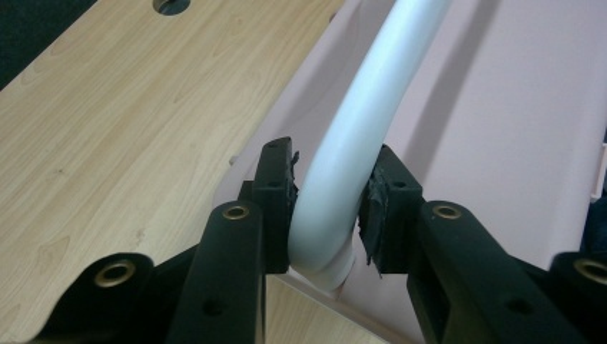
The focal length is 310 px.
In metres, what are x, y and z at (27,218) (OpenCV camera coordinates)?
(-0.272, 0.046, 0.304)

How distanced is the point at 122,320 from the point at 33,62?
1.520 feet

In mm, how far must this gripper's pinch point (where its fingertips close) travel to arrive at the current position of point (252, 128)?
248

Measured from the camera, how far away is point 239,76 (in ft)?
1.208

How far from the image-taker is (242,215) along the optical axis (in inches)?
3.09

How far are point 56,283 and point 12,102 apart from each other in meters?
0.220

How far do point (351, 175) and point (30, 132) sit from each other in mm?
402

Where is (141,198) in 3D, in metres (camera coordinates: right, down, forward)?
(-0.164, 0.027, 0.313)

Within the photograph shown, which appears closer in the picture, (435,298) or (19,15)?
(435,298)

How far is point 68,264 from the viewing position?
0.949 ft

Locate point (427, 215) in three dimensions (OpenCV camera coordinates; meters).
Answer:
(0.031, 0.011, 0.078)

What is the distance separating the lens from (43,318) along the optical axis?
0.273 metres

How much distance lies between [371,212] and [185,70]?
34.7 cm

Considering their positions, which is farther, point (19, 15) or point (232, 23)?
point (19, 15)

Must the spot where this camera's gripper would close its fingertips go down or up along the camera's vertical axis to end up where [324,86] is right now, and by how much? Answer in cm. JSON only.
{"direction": "up", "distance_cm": 6.0}

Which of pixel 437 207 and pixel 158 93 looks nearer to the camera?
pixel 437 207

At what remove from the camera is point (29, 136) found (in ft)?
1.102

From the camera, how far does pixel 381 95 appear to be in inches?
3.66

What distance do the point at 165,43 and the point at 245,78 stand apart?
0.115m

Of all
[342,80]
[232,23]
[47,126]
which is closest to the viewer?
[342,80]

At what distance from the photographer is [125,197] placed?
0.313m

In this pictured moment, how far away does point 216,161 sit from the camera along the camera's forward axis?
329 millimetres

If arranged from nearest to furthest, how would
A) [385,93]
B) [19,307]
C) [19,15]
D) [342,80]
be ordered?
[385,93]
[342,80]
[19,307]
[19,15]

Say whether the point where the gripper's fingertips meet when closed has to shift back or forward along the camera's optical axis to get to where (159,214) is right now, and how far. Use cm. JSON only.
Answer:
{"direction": "forward", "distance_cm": 20.0}

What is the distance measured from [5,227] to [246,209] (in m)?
0.357

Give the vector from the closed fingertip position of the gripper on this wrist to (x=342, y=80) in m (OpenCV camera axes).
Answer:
(0.027, -0.068, 0.141)

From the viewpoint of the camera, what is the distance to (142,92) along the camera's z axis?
0.358 meters
